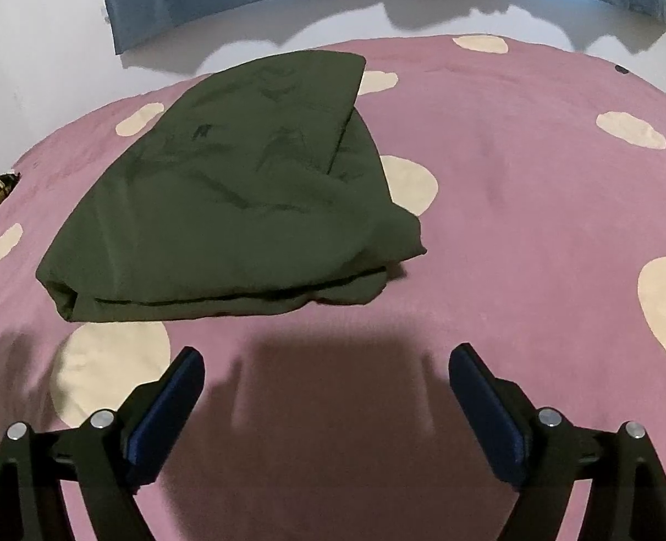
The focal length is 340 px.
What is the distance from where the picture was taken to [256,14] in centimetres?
69.5

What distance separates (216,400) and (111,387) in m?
0.070

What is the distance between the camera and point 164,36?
74.1cm

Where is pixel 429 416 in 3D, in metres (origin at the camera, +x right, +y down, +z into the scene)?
(0.041, 0.063, 0.131)

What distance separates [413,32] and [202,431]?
2.997 ft

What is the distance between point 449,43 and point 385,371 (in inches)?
22.57

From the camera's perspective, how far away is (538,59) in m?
0.401

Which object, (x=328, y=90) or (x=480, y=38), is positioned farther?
(x=480, y=38)

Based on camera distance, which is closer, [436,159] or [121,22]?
[436,159]

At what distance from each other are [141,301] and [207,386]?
6.8 cm

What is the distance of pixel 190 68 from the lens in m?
0.824

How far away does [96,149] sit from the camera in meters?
0.462

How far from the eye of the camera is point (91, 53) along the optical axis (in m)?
0.762

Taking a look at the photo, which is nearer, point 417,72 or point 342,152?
point 342,152

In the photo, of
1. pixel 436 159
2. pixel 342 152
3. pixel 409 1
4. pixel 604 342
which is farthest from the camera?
pixel 409 1

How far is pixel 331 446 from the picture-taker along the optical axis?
0.130m

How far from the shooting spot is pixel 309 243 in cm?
16.3

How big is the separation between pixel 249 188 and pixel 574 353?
0.198 m

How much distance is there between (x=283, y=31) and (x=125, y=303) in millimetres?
851

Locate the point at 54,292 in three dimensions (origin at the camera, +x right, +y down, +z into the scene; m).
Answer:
(-0.199, 0.018, 0.182)

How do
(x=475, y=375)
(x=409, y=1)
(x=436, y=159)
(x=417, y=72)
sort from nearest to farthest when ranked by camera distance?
(x=475, y=375) < (x=436, y=159) < (x=417, y=72) < (x=409, y=1)

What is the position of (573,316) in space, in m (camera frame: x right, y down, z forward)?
(0.128, 0.026, 0.147)

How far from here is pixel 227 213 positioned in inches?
7.03
